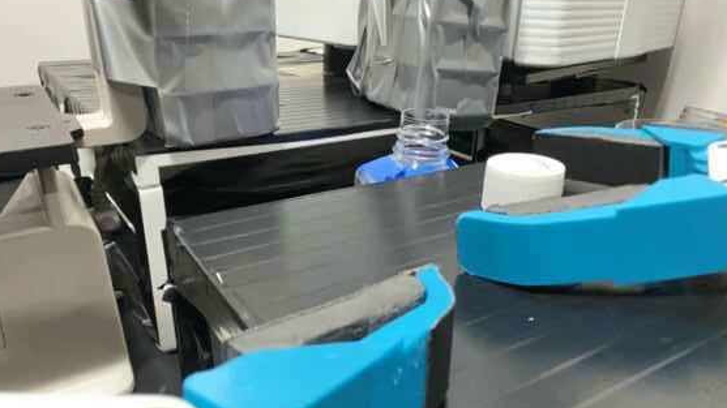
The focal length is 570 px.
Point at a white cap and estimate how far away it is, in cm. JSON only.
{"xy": [517, 179], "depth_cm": 27.0}
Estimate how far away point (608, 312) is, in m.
0.20
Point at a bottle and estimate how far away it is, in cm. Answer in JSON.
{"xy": [419, 153], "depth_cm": 37.2}
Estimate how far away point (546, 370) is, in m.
0.17
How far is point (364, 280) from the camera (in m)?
0.22
